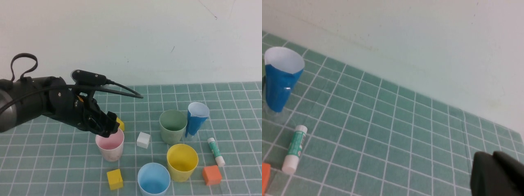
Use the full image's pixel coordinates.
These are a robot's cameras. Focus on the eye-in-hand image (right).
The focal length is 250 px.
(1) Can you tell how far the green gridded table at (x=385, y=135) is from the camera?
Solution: Measured from the camera, the green gridded table at (x=385, y=135) is 52.0 cm away.
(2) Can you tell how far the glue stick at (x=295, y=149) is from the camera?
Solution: Measured from the camera, the glue stick at (x=295, y=149) is 39.7 cm away.
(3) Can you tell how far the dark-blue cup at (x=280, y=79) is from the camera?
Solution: Measured from the camera, the dark-blue cup at (x=280, y=79) is 36.1 cm away.
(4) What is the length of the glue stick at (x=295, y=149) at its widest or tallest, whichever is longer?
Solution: The estimated length of the glue stick at (x=295, y=149) is 8.6 cm.
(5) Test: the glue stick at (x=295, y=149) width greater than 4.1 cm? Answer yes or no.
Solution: no
